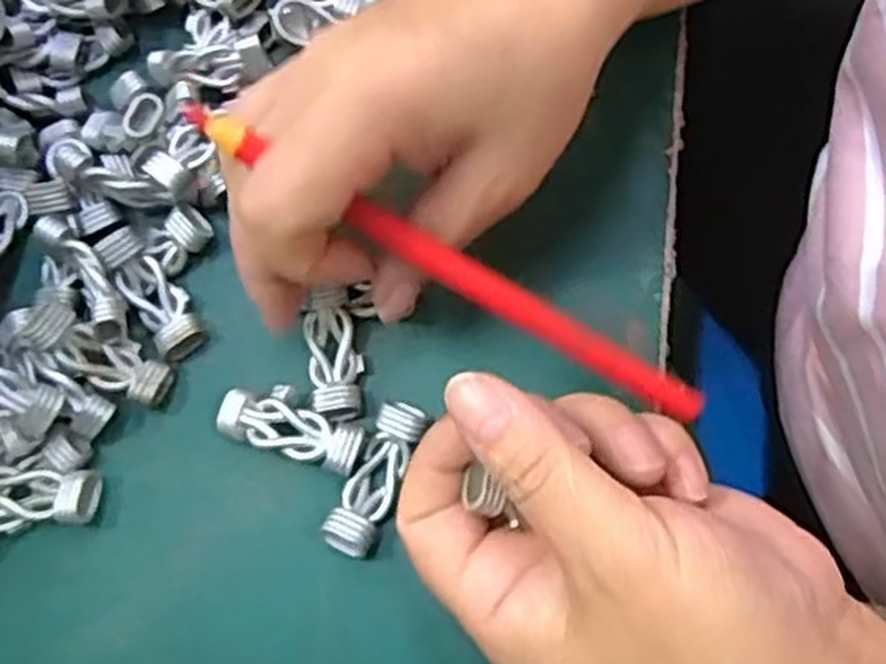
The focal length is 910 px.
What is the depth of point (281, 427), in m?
0.274
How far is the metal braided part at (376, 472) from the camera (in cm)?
27.6
